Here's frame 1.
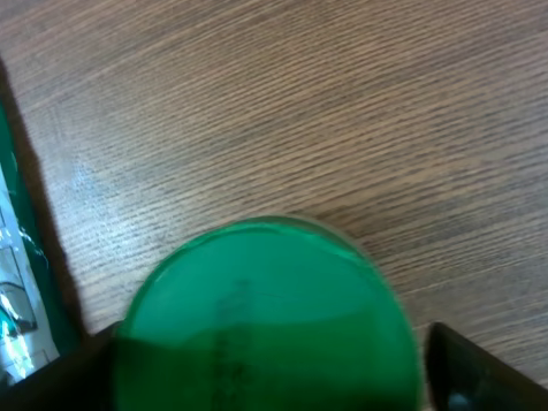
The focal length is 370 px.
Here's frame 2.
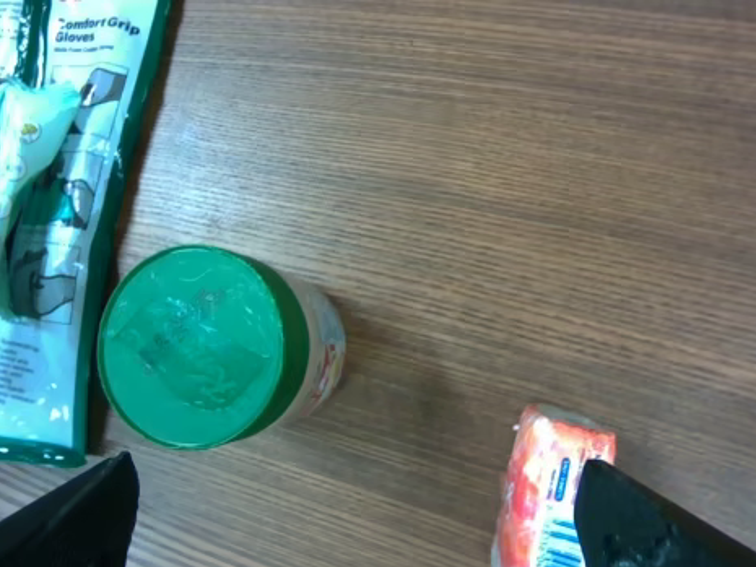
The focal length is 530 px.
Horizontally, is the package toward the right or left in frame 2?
right
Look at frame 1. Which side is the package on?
left
